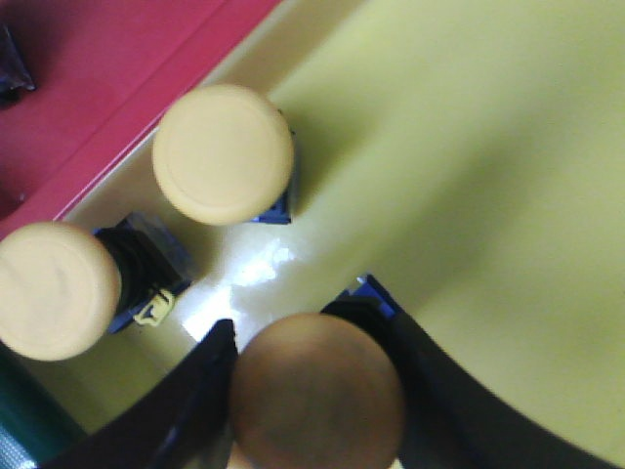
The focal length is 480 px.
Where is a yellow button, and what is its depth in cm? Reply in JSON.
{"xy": [222, 155], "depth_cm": 13.0}
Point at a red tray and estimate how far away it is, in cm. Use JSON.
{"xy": [109, 63], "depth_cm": 20.9}
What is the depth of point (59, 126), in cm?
21.0
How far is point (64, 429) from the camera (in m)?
0.15
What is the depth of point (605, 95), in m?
0.20
